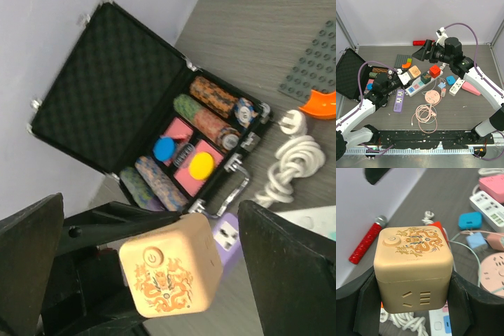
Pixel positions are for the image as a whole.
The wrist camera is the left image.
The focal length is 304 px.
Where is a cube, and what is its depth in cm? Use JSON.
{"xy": [172, 269], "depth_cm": 19.8}
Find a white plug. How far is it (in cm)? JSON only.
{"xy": [295, 122], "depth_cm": 41.8}
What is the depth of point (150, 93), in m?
0.628
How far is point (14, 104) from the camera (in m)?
0.644
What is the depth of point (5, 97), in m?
0.630
